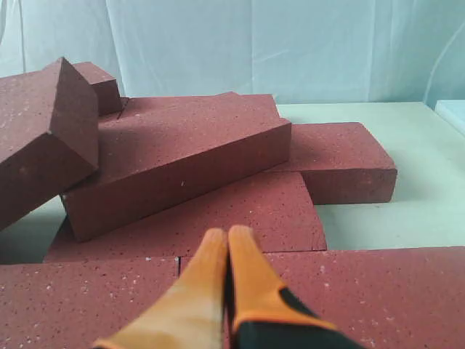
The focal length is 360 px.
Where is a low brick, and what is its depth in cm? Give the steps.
Pixel: (341, 163)
Edge pixels: (285, 163), (394, 163)
Apparent size = 394 − 285 = 109 px
True size ≈ 12.2 cm
Depth = focal length × true size ÷ apparent size = 360 × 12.2 ÷ 109 = 40.3 cm
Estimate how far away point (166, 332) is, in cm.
6.2
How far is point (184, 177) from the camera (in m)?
0.340
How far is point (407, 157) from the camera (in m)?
0.517
